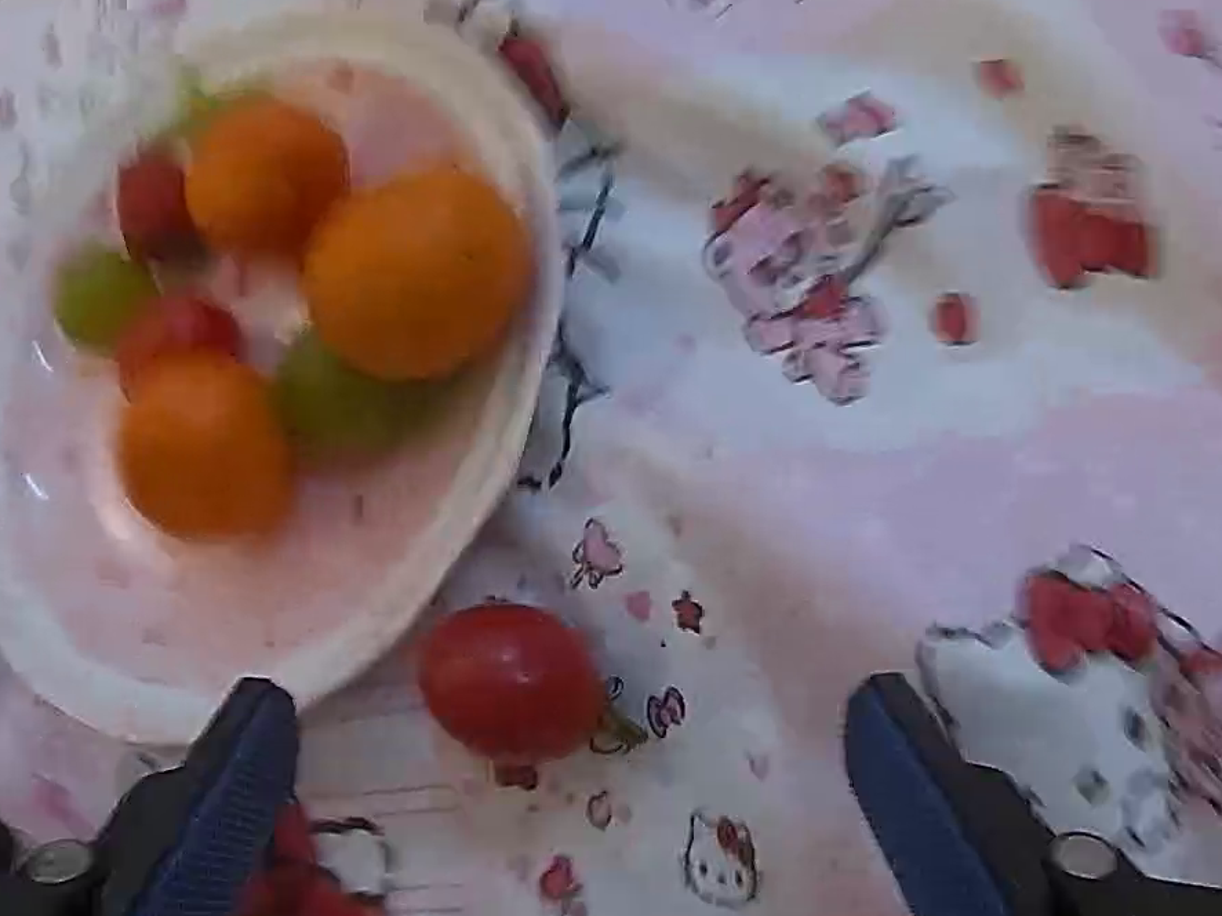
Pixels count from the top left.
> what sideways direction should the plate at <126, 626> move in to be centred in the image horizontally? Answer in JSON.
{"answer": "right"}
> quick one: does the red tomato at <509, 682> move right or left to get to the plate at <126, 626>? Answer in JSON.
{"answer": "left"}
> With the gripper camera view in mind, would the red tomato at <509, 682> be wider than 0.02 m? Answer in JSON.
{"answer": true}
